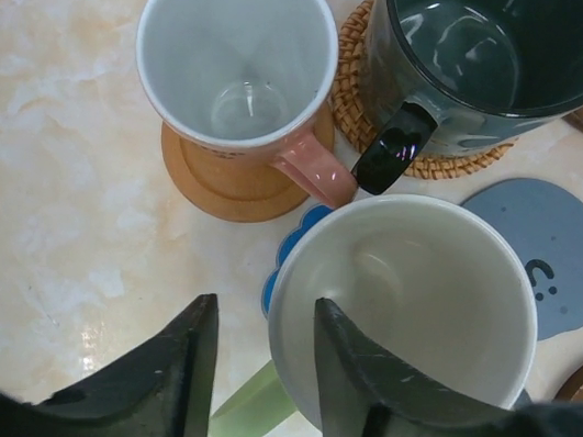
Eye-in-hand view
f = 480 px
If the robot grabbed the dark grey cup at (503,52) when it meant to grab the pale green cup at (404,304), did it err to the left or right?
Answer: right
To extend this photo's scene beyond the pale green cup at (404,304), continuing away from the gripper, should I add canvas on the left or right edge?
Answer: right
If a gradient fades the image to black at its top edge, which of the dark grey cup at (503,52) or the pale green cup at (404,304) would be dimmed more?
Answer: the dark grey cup
